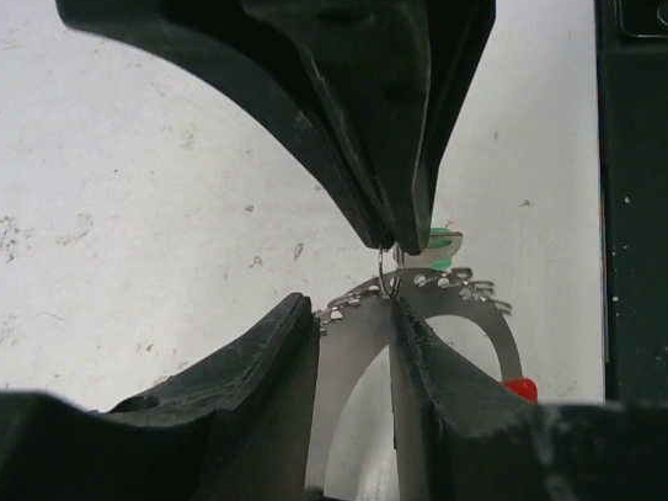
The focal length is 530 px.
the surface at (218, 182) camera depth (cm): 33.2
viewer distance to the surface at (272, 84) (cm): 10.9
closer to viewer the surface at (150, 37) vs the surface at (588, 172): surface at (150, 37)
